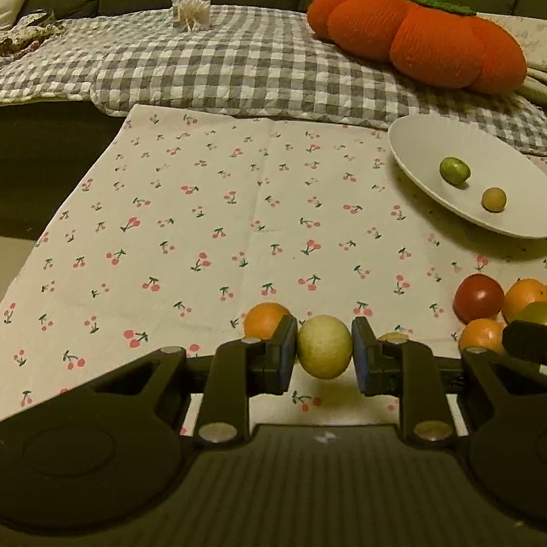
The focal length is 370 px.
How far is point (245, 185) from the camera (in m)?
0.335
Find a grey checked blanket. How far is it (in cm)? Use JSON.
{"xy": [260, 62], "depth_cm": 43.1}
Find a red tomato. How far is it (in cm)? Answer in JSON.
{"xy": [478, 295], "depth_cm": 24.4}
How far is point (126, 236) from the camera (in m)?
0.266
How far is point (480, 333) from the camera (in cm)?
21.8
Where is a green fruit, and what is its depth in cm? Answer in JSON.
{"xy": [453, 170], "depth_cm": 37.0}
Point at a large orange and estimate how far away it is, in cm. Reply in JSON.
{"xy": [260, 324], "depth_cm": 19.8}
